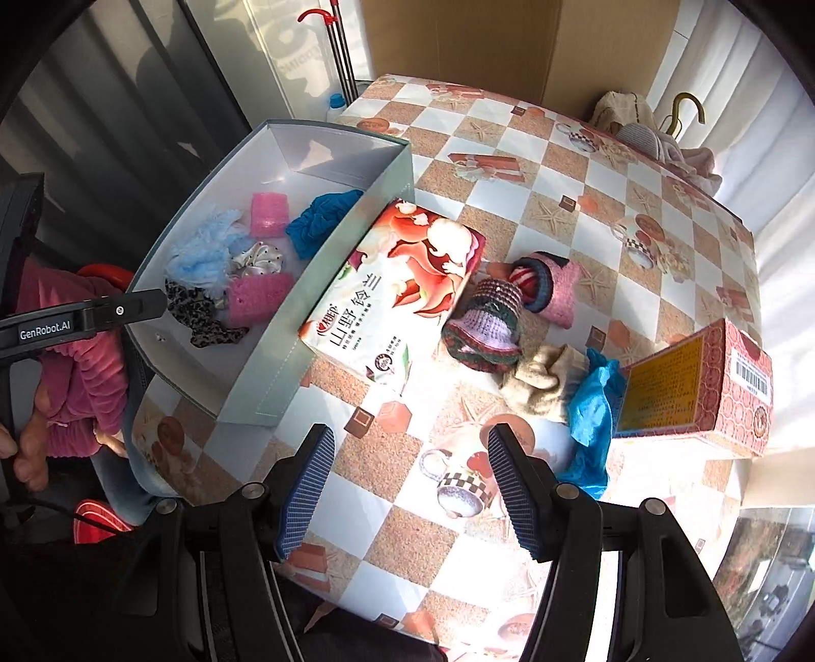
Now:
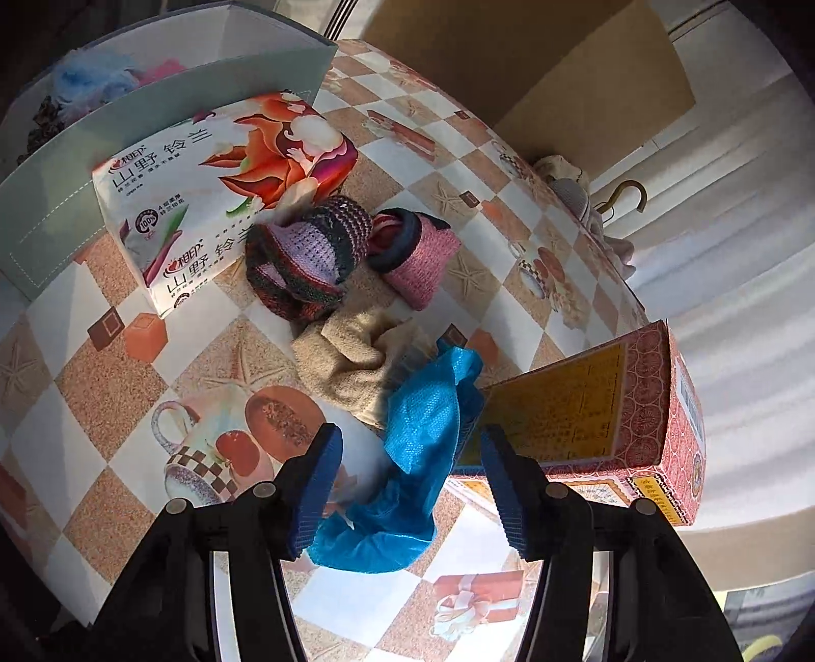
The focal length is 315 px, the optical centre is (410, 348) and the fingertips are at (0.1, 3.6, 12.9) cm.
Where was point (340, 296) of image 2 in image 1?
[520, 351]
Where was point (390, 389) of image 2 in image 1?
[567, 400]
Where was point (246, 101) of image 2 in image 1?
[376, 228]
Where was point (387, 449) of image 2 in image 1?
[572, 435]
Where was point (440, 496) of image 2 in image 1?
[609, 454]
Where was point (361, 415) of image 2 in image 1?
[553, 418]
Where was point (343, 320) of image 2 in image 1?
[526, 365]
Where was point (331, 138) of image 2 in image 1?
[464, 238]
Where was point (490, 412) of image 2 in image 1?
[631, 389]
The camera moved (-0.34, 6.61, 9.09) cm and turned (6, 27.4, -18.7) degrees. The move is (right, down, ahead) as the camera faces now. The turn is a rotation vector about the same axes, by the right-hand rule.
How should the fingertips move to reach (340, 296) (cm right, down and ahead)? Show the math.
Same point in image 1: (520, 351)
Lens distortion: small
Corrected for the turn = (520, 351) rotated by (-6, -27.4, 18.7) degrees = (356, 393)
Shift in y = 393 - 296 = 97 px
Pixels from centre = 393 - 348 = 45 px
Depth = (focal length * move down - pixels from centre * move ahead) / shift = (315 * 6.61 - 45 * 9.09) / 97 = (2082.15 - 409.05) / 97 = 1673.1 / 97 = 17.2 cm
Right of the camera ~ -4.0 cm
Down from the camera ~ -2.9 cm
From the fingertips = (right, down, depth) - fingertips = (-4.0, -2.9, 17.2) - (0.1, 3.6, 12.9) = (-4.1, -6.5, 4.3) cm
Would the fingertips close on that exact spot? no
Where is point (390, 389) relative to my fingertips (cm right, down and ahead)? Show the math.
Same point in image 1: (567, 400)
Lens distortion: too large to triangulate
Depth ~ 16.5 cm
Right of the camera = (x - centre x) * depth / focal length = (390 - 410) * 16.5 / 315 = -1.0 cm
Down from the camera = (y - centre y) * depth / focal length = (389 - 348) * 16.5 / 315 = 2.1 cm
From the fingertips = (right, down, depth) - fingertips = (-1.0, 2.1, 16.5) - (0.1, 3.6, 12.9) = (-1.1, -1.5, 3.6) cm
Would the fingertips close on that exact spot? no
